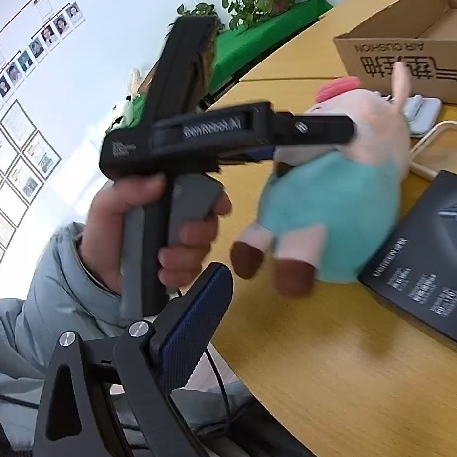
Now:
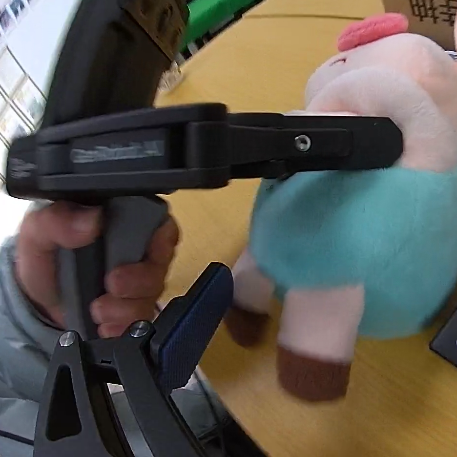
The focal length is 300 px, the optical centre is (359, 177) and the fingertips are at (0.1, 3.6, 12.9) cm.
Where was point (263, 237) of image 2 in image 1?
[267, 208]
